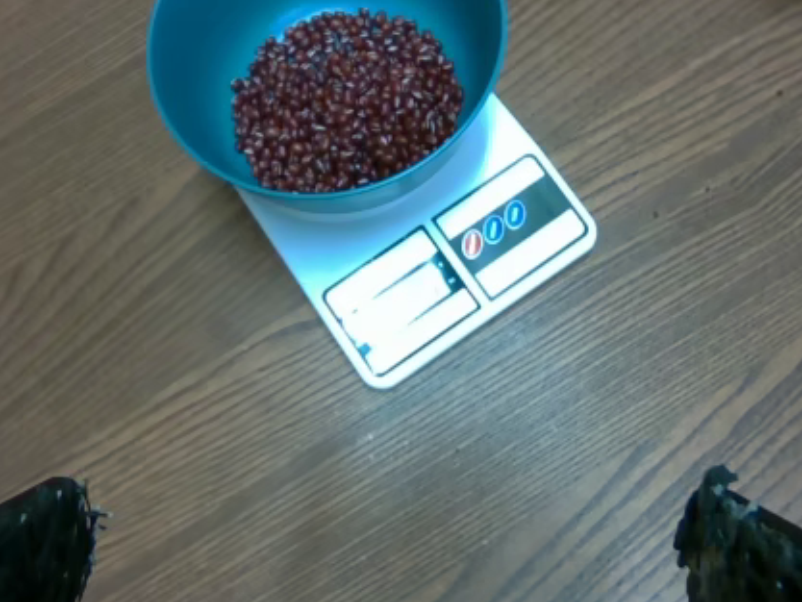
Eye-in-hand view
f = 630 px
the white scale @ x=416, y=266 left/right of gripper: Right
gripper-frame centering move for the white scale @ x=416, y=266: Right: 0.012 metres, down: 0.065 metres
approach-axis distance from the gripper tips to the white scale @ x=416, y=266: 0.244 metres
